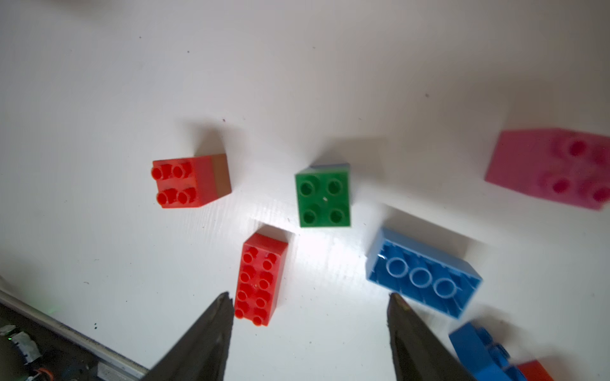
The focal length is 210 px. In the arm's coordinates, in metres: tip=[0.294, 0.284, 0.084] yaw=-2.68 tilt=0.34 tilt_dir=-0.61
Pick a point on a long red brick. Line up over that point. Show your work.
Long red brick: at (260, 279)
Where the gripper would land: (325, 241)
Error right in the image ≈ -0.046 m
Error up in the image ≈ -0.024 m
Image right, in the arm's axes = (cos(yaw), sin(yaw)) = (cos(-2.68), sin(-2.68)) = (-0.895, -0.445)
Image up, in the arm's axes = (-sin(yaw), cos(yaw)) = (0.445, -0.895)
Move = error right × image right + error up × image up = -0.046 × (-0.895, -0.445) + (-0.024) × (0.445, -0.895) = (0.030, 0.042) m
Target = tip + move = (0.294, 0.284) + (0.030, 0.042) = (0.324, 0.326) m
Distance to move = √(0.030² + 0.042²) = 0.052 m
Lined up before moving (within 0.02 m)? 0.052 ≥ 0.02, so no
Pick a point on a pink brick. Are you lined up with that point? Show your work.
Pink brick: at (554, 168)
Where the gripper would land: (325, 241)
Error right in the image ≈ 0.113 m
Error up in the image ≈ 0.057 m
Image right, in the arm's axes = (cos(yaw), sin(yaw)) = (cos(-2.68), sin(-2.68)) = (-0.895, -0.445)
Image up, in the arm's axes = (-sin(yaw), cos(yaw)) = (0.445, -0.895)
Move = error right × image right + error up × image up = 0.113 × (-0.895, -0.445) + 0.057 × (0.445, -0.895) = (-0.076, -0.101) m
Target = tip + move = (0.294, 0.284) + (-0.076, -0.101) = (0.218, 0.183) m
Distance to move = √((-0.076)² + (-0.101)²) = 0.126 m
Lined up (within 0.02 m)? 0.126 ≥ 0.02, so no
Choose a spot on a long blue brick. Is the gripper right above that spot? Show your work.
Long blue brick: at (423, 272)
Where the gripper would land: (325, 241)
Error right in the image ≈ 0.066 m
Error up in the image ≈ -0.008 m
Image right, in the arm's axes = (cos(yaw), sin(yaw)) = (cos(-2.68), sin(-2.68)) = (-0.895, -0.445)
Image up, in the arm's axes = (-sin(yaw), cos(yaw)) = (0.445, -0.895)
Move = error right × image right + error up × image up = 0.066 × (-0.895, -0.445) + (-0.008) × (0.445, -0.895) = (-0.063, -0.022) m
Target = tip + move = (0.294, 0.284) + (-0.063, -0.022) = (0.231, 0.262) m
Distance to move = √((-0.063)² + (-0.022)²) = 0.067 m
Lined up (within 0.02 m)? 0.067 ≥ 0.02, so no
